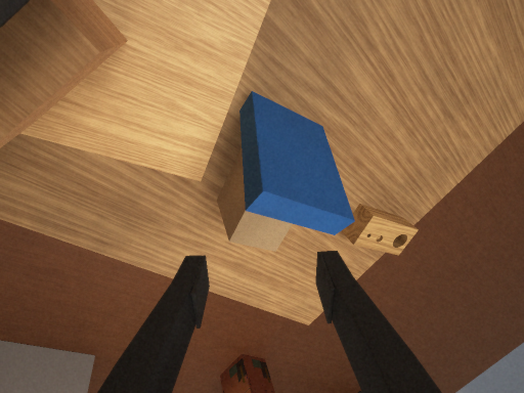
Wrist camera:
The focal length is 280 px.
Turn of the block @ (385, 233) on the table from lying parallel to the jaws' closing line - 27°
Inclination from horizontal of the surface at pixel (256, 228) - 0°
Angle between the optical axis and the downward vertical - 35°
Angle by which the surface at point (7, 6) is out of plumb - 65°
